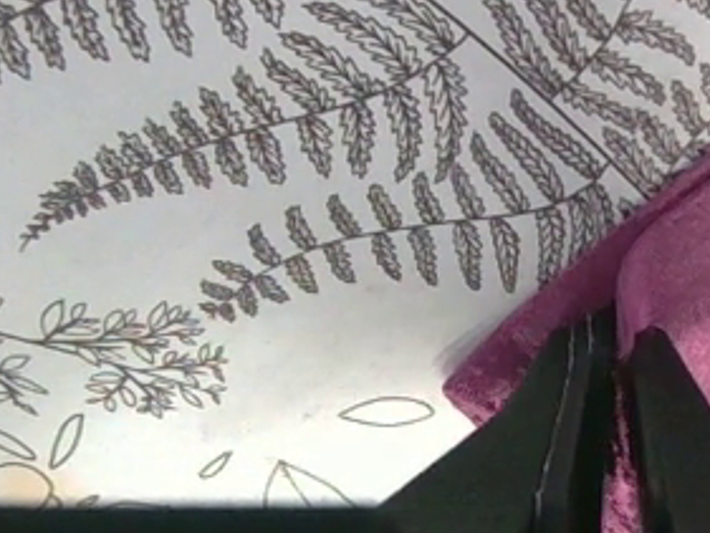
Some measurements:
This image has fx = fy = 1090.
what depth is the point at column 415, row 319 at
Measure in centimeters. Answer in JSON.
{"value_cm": 14.6}

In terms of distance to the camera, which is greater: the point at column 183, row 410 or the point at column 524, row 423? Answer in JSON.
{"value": "point at column 183, row 410"}

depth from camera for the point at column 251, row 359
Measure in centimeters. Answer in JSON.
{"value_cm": 14.9}

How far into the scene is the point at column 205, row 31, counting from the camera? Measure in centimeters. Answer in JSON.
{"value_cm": 12.6}

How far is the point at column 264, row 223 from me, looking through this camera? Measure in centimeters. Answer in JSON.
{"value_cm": 13.8}

